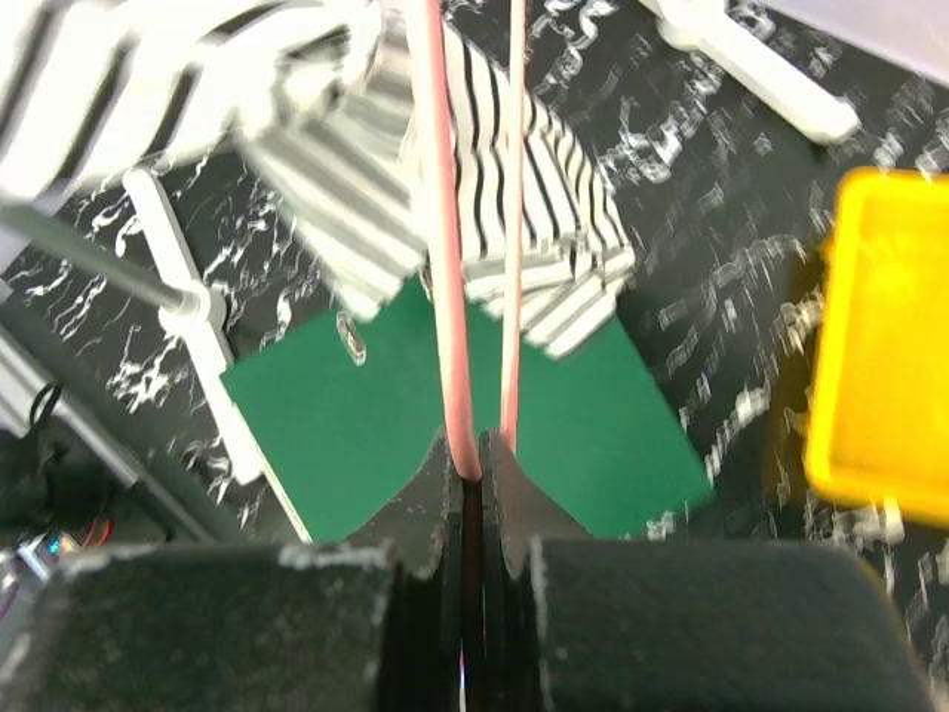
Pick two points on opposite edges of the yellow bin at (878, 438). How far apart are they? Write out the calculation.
True span ~ 25.3 cm
Opposite edges: (877, 171), (877, 505)
Apparent span = 505 - 171 = 334 px
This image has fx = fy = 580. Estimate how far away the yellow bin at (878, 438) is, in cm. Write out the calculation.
Distance = focal length * true span / apparent span = 580 * 25.3 / 334 = 43.9 cm
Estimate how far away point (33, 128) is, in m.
0.19
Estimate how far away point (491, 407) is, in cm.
46.9
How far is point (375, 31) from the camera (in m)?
0.23
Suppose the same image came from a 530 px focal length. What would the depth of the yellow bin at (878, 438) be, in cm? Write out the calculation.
Distance = focal length * true span / apparent span = 530 * 25.3 / 334 = 40.1 cm
